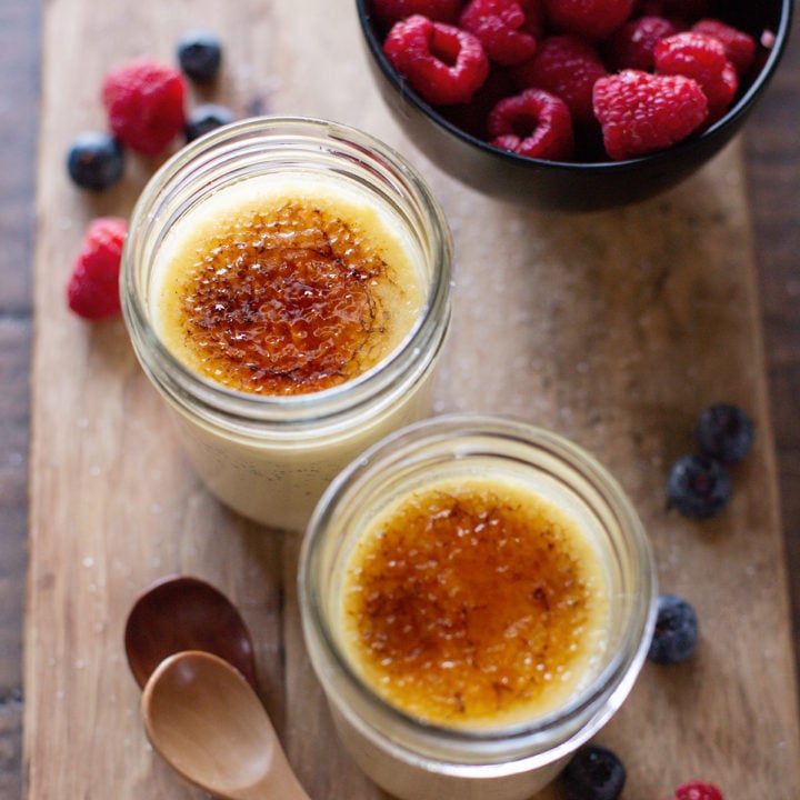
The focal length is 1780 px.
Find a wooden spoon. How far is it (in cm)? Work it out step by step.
Location: (186, 627)
Endpoints: (127, 622), (249, 632)
Span in pixels = sqrt((249 - 127)**2 + (632 - 622)**2) = 122 px
Physical span ~ 3.1 cm
Depth = focal length * physical span / span in pixels = 1780 * 3.1 / 122 = 45.2 cm
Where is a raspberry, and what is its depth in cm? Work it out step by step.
Location: (647, 111)
Endpoints: (597, 117), (707, 105)
Span in pixels = sqrt((707 - 597)**2 + (117 - 105)**2) = 111 px
Physical span ~ 2.7 cm
Depth = focal length * physical span / span in pixels = 1780 * 2.7 / 111 = 43.3 cm
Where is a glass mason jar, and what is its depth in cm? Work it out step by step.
Location: (320, 421)
Endpoints: (277, 525), (300, 121)
Span in pixels = sqrt((300 - 277)**2 + (525 - 121)**2) = 405 px
Physical span ~ 9.4 cm
Depth = focal length * physical span / span in pixels = 1780 * 9.4 / 405 = 41.3 cm
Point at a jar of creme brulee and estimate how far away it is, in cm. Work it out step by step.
Location: (287, 305)
Endpoints: (273, 525), (297, 121)
Span in pixels = sqrt((297 - 273)**2 + (525 - 121)**2) = 405 px
Physical span ~ 9.5 cm
Depth = focal length * physical span / span in pixels = 1780 * 9.5 / 405 = 41.8 cm
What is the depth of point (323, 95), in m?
0.495
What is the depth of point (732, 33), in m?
0.452
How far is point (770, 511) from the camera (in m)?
0.466
